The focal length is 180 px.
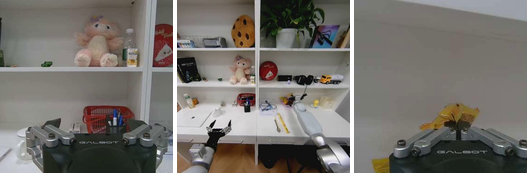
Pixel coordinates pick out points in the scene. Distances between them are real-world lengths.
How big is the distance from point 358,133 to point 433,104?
0.564ft

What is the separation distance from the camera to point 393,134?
1.327 ft

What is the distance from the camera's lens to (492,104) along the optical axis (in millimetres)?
418

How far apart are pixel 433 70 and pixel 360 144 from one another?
0.226 m

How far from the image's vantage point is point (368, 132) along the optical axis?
1.305 ft

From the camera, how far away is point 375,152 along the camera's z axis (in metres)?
0.407

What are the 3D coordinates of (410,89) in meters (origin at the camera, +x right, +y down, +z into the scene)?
(-0.063, 0.007, 0.390)

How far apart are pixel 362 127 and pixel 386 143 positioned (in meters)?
0.063

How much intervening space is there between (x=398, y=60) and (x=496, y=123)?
0.263m

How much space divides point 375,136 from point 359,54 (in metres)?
0.179

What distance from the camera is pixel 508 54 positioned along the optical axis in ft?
1.310

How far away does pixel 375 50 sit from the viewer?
0.363 metres

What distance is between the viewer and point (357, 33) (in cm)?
35.1

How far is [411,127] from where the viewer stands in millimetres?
406

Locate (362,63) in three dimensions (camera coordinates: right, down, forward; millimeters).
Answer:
(-153, -46, 365)

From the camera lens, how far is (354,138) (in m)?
0.397

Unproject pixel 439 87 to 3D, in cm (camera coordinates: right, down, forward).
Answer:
(-0.3, 0.3, 39.5)

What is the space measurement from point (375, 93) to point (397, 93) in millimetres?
44
